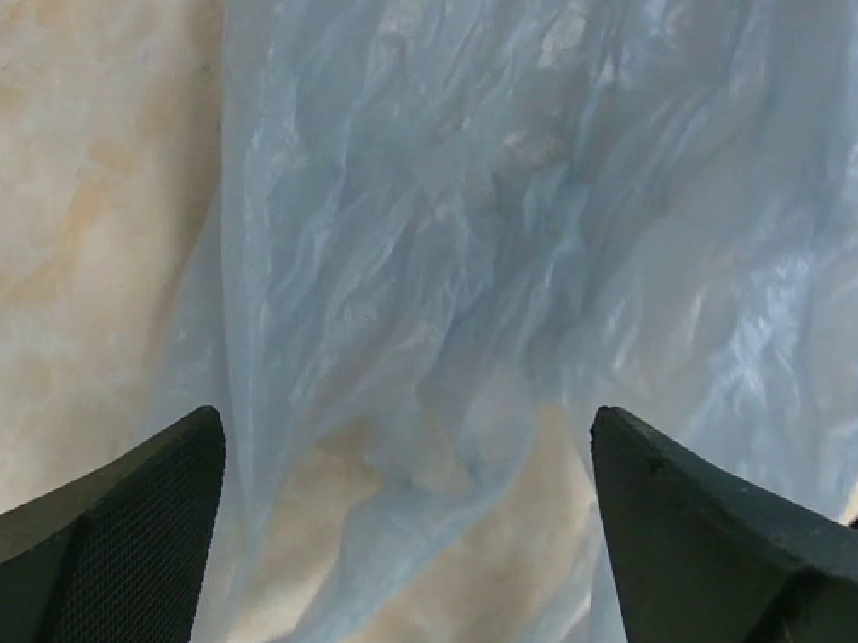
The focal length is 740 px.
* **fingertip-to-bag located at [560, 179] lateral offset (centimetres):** right: 4.8
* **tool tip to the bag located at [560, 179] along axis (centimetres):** 10.7
